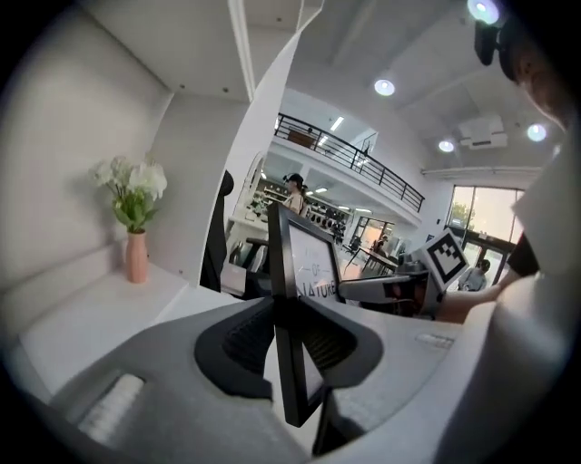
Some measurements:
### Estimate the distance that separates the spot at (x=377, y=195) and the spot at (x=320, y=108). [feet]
12.2 ft

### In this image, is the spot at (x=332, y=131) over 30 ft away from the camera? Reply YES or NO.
NO

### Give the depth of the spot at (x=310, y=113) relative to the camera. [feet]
13.1 ft

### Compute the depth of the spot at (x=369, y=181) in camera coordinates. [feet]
13.7 ft

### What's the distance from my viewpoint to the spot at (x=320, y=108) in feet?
12.5 ft

